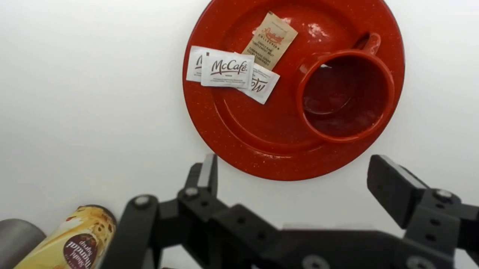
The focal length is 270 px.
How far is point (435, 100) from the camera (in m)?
0.348
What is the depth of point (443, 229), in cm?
8.9
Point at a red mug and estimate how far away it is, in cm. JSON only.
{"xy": [343, 80], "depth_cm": 34.2}
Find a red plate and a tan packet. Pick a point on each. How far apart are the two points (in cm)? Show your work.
Red plate: pixel (255, 133), depth ≈ 37.5 cm
Tan packet: pixel (275, 34), depth ≈ 32.6 cm
Difference in the image plane ≈ 11.9 cm
Depth difference = 37.5 − 32.6 = 4.9 cm
Straight-line distance = √(difference in the image plane² + depth difference²) = √(11.9² + 4.9²) = 12.9 cm
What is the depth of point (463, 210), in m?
0.114
